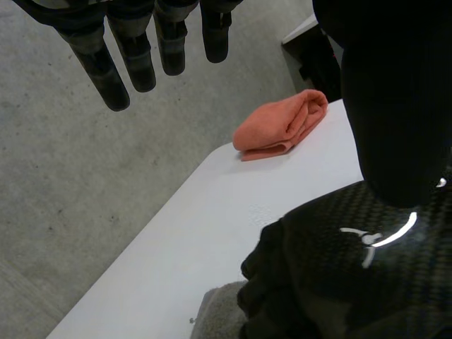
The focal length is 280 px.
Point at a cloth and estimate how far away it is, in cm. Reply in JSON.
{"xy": [278, 125], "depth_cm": 59.2}
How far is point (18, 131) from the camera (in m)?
0.57
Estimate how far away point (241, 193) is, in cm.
56.7
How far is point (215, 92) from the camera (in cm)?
107.3
